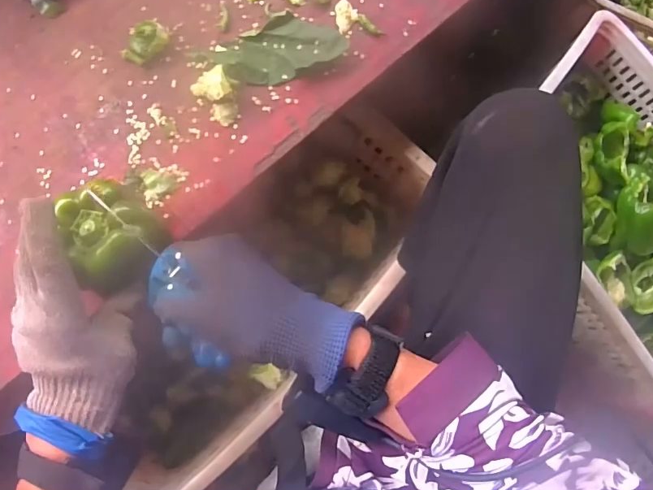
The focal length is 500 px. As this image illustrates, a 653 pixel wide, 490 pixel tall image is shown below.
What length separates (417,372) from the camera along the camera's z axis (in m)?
0.310

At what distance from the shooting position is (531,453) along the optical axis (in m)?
0.296

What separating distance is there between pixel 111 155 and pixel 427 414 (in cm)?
33.7

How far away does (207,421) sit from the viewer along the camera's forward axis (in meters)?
0.611

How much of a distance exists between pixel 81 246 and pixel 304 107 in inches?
8.95

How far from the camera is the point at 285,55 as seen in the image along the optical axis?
1.419 feet

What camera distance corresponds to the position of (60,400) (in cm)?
28.6

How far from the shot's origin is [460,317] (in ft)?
1.155

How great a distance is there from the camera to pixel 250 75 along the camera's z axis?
42.8 centimetres

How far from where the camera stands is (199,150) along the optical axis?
41.8 centimetres

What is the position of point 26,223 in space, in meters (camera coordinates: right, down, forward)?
(-0.194, -0.012, 0.285)

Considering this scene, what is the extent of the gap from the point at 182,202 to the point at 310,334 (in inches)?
7.28

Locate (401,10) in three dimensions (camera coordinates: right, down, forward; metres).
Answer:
(0.082, -0.226, 0.453)

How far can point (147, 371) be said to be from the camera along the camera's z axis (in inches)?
23.56

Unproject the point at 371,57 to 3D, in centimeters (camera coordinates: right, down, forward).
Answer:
(4.7, -17.3, 44.7)
